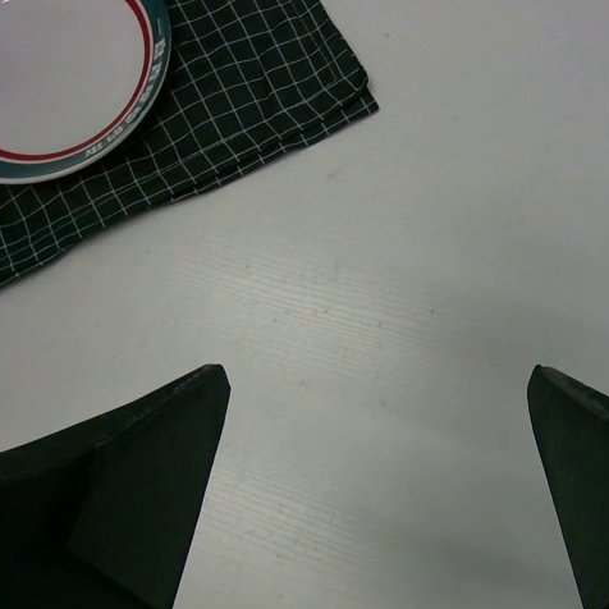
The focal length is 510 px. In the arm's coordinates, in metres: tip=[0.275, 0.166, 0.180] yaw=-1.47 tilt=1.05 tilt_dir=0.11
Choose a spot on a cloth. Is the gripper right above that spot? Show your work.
Cloth: pixel (266, 79)
Going straight down, the gripper lands at: (385, 391)
Gap right in the image ≈ -0.084 m
Gap up in the image ≈ 0.222 m
Image right, in the arm's axes = (cos(yaw), sin(yaw)) = (cos(-1.47), sin(-1.47)) = (0.101, -0.995)
Image up, in the arm's axes = (-sin(yaw), cos(yaw)) = (0.995, 0.101)
Move = gap right × image right + gap up × image up = -0.084 × (0.101, -0.995) + 0.222 × (0.995, 0.101) = (0.212, 0.106) m
Goal = tip + move = (0.275, 0.166) + (0.212, 0.106) = (0.487, 0.272) m
Length of the move = √(0.212² + 0.106²) = 0.237 m
Lined up (within 0.02 m)? 0.237 ≥ 0.02, so no
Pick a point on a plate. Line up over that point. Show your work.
Plate: pixel (67, 73)
Going straight down, the gripper lands at: (385, 391)
Gap right in the image ≈ -0.232 m
Gap up in the image ≈ 0.231 m
Image right, in the arm's axes = (cos(yaw), sin(yaw)) = (cos(-1.47), sin(-1.47)) = (0.101, -0.995)
Image up, in the arm's axes = (-sin(yaw), cos(yaw)) = (0.995, 0.101)
Move = gap right × image right + gap up × image up = -0.232 × (0.101, -0.995) + 0.231 × (0.995, 0.101) = (0.206, 0.254) m
Goal = tip + move = (0.275, 0.166) + (0.206, 0.254) = (0.481, 0.420) m
Length of the move = √(0.206² + 0.254²) = 0.327 m
Lined up before moving (within 0.02 m)? 0.327 ≥ 0.02, so no
